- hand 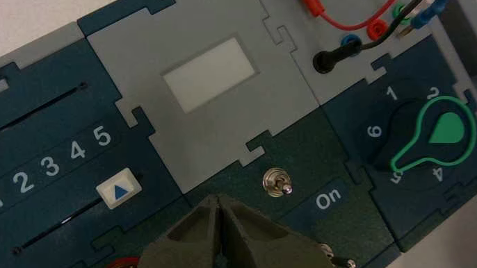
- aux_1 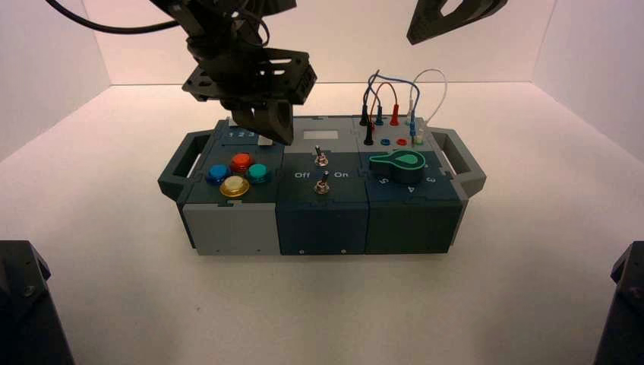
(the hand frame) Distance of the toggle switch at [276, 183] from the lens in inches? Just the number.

6.8

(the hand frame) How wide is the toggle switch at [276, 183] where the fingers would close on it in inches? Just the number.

0.7

